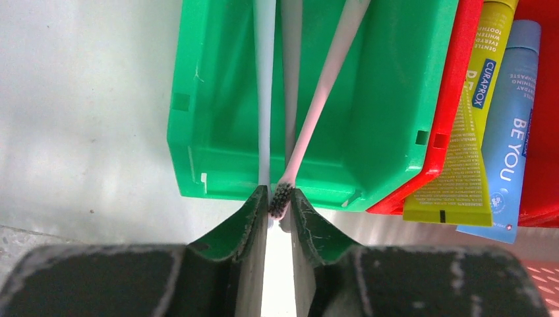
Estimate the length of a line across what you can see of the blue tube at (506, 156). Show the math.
Physical size ≈ 14.5 cm
Edge pixels: (485, 237), (540, 31)
Size in the image = √((540 − 485)² + (237 − 31)²) = 213 px
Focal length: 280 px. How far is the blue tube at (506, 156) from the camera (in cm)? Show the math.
Depth = focal length × physical size / size in the image = 280 × 14.5 / 213 = 19.1 cm
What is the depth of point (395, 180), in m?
0.150
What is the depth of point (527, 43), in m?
0.189
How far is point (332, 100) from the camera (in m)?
0.206
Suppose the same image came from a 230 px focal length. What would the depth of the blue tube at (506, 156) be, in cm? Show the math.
Depth = focal length × physical size / size in the image = 230 × 14.5 / 213 = 15.7 cm
